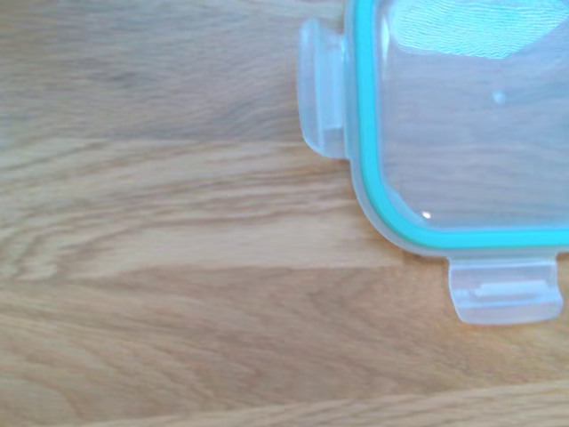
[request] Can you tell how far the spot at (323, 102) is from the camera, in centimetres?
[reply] Maybe 21.7 centimetres.
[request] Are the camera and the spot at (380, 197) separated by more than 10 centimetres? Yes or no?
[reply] yes
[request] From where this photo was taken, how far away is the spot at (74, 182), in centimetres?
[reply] I'd estimate 19.8 centimetres.
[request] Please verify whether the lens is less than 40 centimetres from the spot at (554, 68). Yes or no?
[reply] yes
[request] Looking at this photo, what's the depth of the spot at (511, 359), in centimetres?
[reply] Maybe 22.9 centimetres.
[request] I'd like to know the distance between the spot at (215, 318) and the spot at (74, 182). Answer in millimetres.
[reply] About 73 millimetres, straight-line.
